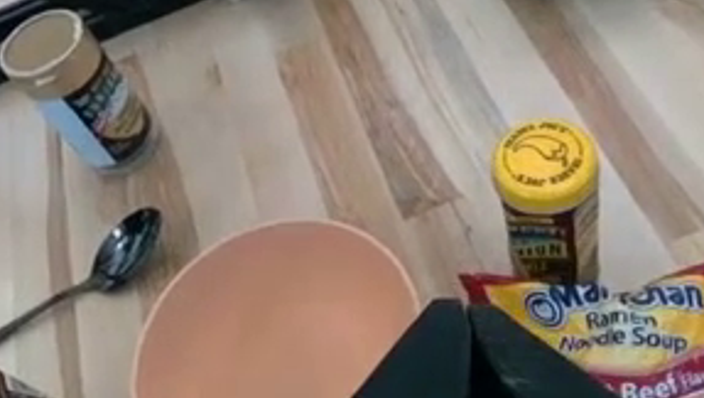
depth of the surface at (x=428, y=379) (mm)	78
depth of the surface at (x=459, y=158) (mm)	517
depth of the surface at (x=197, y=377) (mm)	436
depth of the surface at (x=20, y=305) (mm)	545
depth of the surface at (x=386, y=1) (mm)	621
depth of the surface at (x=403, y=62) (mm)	579
